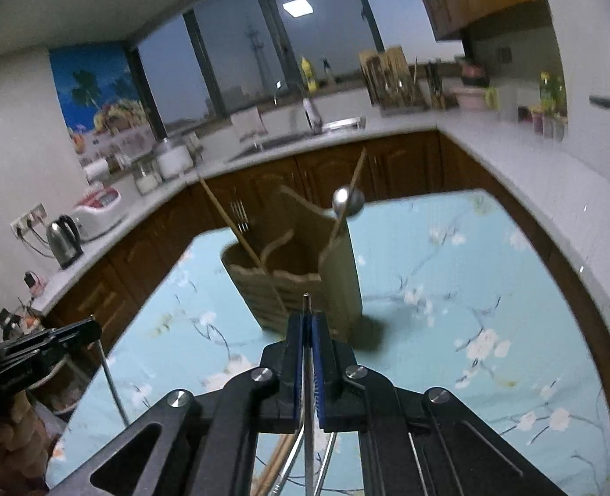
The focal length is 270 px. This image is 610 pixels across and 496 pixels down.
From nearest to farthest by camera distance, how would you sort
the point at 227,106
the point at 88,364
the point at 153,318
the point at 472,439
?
the point at 472,439, the point at 153,318, the point at 88,364, the point at 227,106

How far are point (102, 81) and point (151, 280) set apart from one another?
1754mm

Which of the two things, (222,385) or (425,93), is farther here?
(425,93)

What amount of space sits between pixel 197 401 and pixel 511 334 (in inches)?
13.16

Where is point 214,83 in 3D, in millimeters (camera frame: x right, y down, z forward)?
(-716, -1313, 1781)

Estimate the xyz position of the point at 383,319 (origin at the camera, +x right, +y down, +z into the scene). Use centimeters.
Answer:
(10.3, 9.4, 33.7)

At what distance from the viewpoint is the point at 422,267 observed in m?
0.39

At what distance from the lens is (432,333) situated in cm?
29.2

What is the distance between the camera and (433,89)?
48.02 inches

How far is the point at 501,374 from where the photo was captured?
209 mm

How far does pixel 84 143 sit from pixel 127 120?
49.6cm

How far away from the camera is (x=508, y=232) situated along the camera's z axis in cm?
38.6

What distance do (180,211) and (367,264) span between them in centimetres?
133.3

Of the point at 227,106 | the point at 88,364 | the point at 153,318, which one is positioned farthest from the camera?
the point at 227,106

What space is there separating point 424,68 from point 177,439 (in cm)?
178.2

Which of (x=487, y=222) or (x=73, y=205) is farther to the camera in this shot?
(x=73, y=205)

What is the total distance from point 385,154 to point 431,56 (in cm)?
98.0

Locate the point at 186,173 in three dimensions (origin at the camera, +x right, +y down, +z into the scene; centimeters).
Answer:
(-85.2, -53.8, 176.4)

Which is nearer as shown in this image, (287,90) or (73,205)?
(73,205)

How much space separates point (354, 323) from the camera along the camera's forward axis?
330mm

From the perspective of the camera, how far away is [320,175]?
132.0 centimetres

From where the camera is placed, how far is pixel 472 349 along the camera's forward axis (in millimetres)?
251

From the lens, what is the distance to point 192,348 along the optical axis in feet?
1.27
